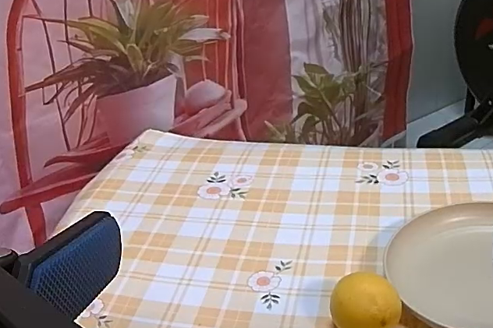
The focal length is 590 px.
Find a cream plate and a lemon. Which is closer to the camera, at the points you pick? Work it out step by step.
Cream plate: at (441, 261), depth ≈ 52.8 cm
Lemon: at (367, 310), depth ≈ 42.3 cm
Compare the depths: 42.3 < 52.8
Closer to the camera: lemon
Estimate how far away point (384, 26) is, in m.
1.266
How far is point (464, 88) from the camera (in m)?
1.987
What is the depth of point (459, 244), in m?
0.548
